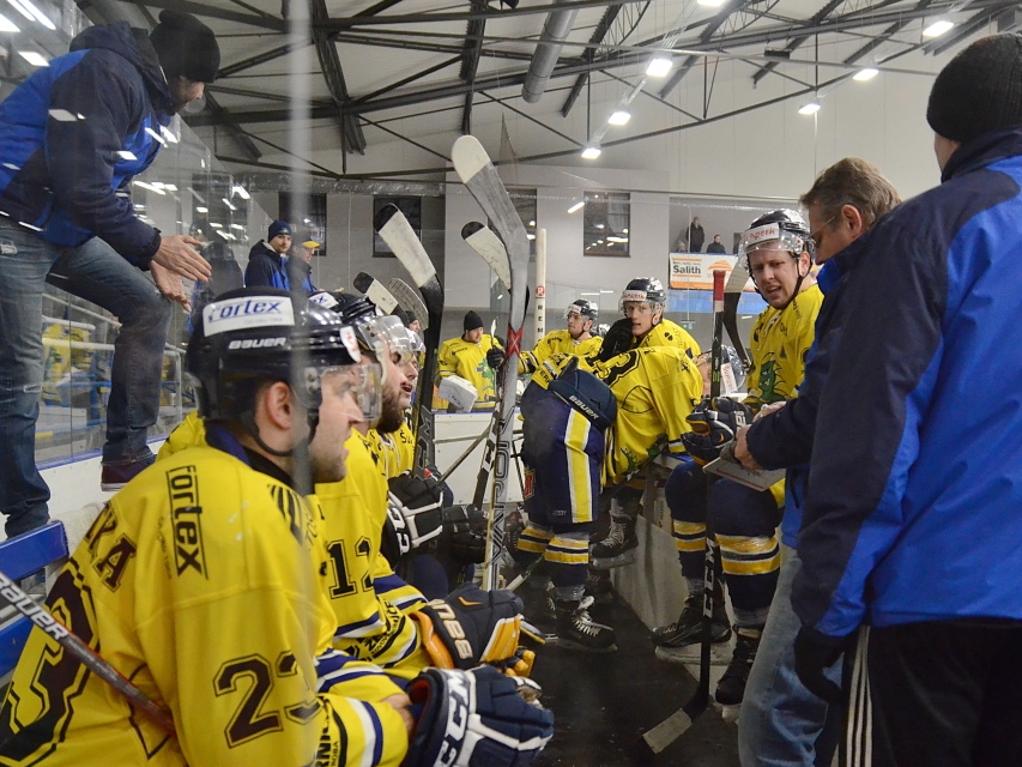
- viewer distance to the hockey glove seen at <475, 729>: 1.77 m
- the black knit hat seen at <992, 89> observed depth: 1.81 m
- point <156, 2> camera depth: 1.10 m
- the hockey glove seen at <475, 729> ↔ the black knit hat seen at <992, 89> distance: 1.42 m
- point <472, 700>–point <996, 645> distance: 0.90 m
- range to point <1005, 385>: 1.69 m
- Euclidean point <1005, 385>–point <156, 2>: 1.30 m
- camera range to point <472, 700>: 1.79 m
